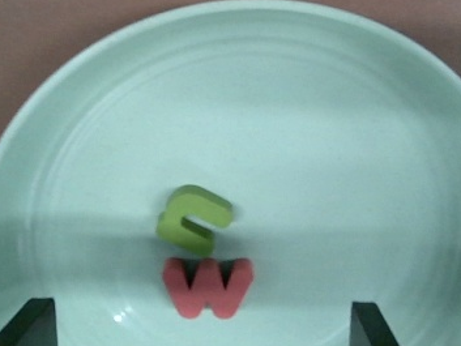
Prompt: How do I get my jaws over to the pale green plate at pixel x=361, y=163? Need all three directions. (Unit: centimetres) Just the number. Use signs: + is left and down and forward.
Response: (-5.7, -4.3, +3.5)

